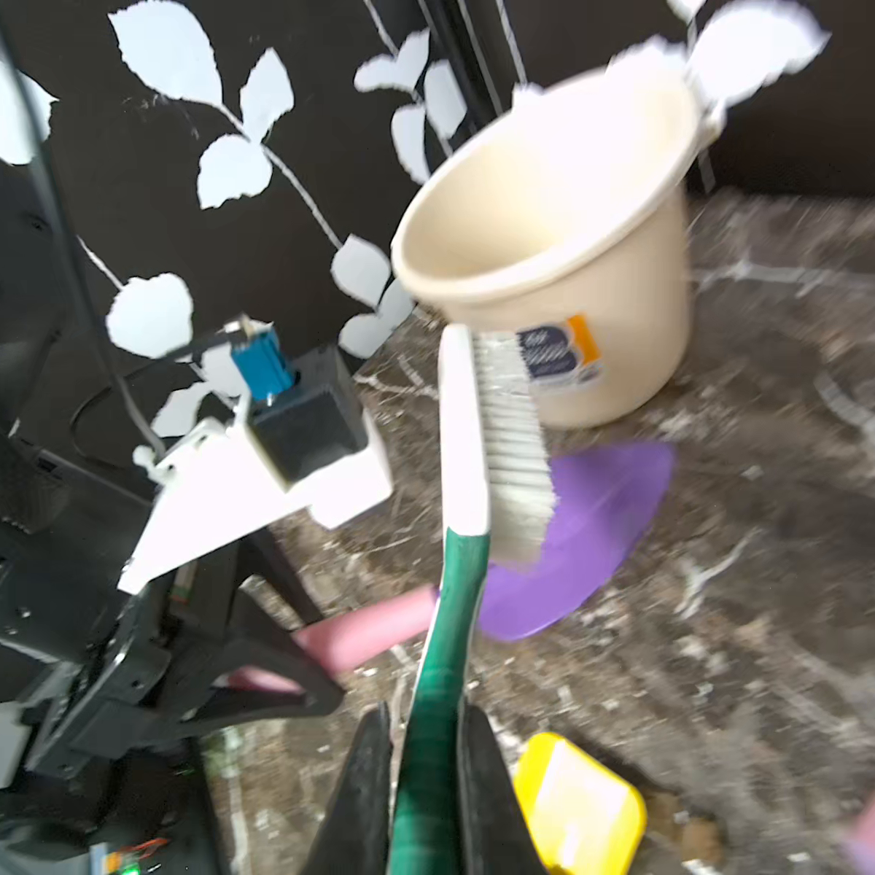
[request] Please tell me how far I should go up or down in the tool frame to center on the brush. Answer in a sentence.
[reply] In the wrist camera image, the vertical offset of the brush from the gripper's pointing line is 2.2 centimeters up.
[request] which direction should the robot hand go, and how much, to face the bucket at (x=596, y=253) straight on
Answer in a sentence.
[reply] The in-plane displacement between the gripper axis and the bucket amounts to 9.7 centimeters right and 5.7 centimeters up.
[request] tcp to the brush along the approach axis, how far
Answer in a sentence.
[reply] Ignoring sideways offset, the brush is ahead of the fingertips along the gripper's axis by 4.5 centimeters.
